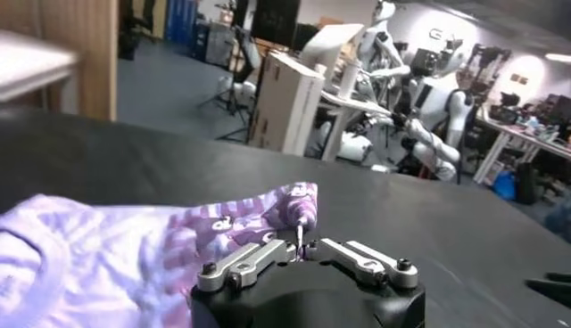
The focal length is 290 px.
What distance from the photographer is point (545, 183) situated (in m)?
3.496

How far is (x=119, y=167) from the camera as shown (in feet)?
1.336

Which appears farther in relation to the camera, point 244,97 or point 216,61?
point 216,61

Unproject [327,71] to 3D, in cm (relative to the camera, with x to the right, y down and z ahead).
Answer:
(34.3, -75.8, 238.4)

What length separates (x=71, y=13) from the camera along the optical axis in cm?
96.3

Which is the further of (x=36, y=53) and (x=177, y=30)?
(x=177, y=30)

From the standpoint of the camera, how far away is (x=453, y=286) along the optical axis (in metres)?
0.382

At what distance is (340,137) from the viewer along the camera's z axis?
163.3 cm

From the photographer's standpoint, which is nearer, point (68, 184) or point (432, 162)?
point (68, 184)

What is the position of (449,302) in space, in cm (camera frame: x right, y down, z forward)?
(19.8, 16.7, 35.2)

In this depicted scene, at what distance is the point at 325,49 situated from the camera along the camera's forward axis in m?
2.450

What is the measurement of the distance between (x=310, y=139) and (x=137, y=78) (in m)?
2.302

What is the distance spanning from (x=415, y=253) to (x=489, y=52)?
2455 mm

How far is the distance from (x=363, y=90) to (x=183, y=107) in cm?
189.1

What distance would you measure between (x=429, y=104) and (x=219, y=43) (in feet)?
16.230

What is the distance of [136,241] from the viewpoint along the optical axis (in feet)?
0.914

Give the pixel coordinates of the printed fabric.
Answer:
(268,209)

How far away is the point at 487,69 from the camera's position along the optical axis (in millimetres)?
2317
